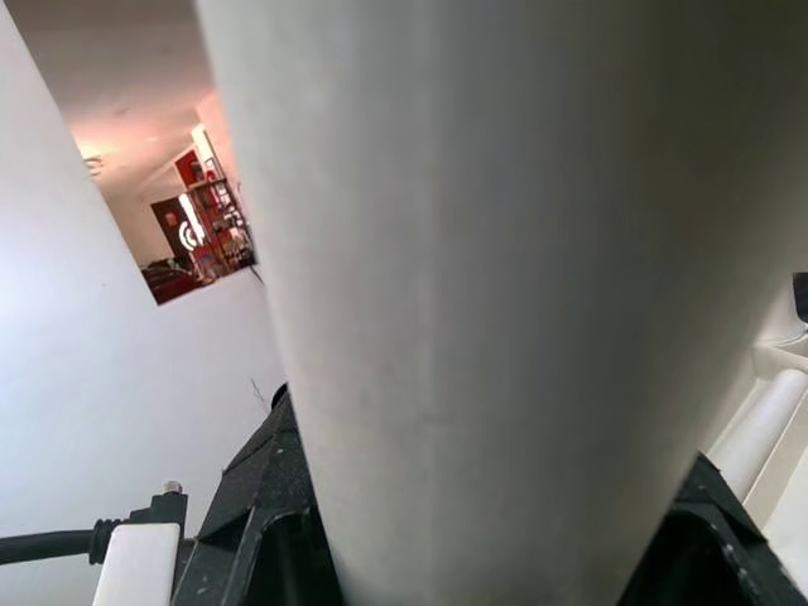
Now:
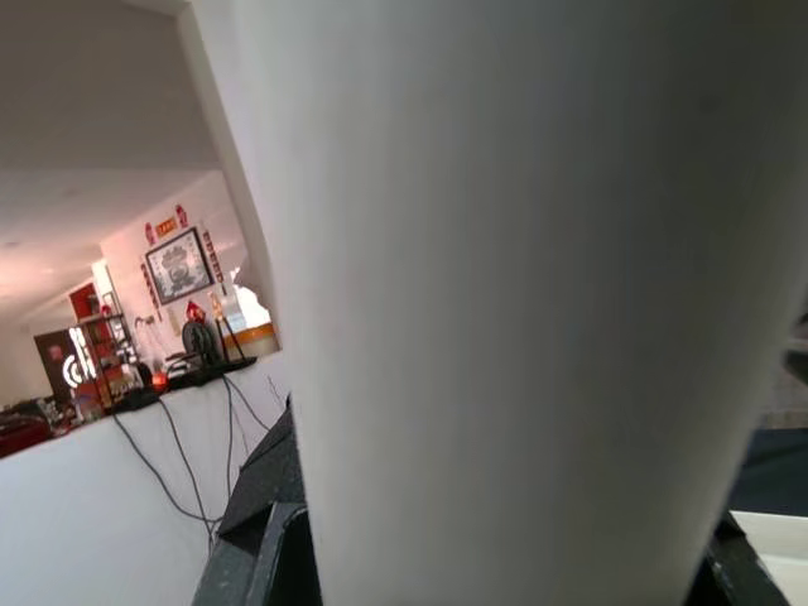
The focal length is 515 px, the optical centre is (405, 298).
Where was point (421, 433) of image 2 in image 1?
out of view
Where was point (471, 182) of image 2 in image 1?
out of view
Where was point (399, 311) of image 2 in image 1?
out of view
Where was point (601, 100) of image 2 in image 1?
out of view
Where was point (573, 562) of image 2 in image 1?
out of view
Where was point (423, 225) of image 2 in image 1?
out of view
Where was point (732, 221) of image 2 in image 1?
out of view
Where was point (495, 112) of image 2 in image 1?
out of view
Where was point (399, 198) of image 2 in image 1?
out of view
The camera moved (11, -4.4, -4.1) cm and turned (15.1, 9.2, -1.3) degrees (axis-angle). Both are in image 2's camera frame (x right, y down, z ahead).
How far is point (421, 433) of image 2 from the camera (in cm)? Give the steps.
Match in image 1: out of view, so can't triangulate
Depth ≈ 5.1 cm
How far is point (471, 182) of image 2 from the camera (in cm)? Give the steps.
Match in image 1: out of view, so can't triangulate
Depth ≈ 4.2 cm
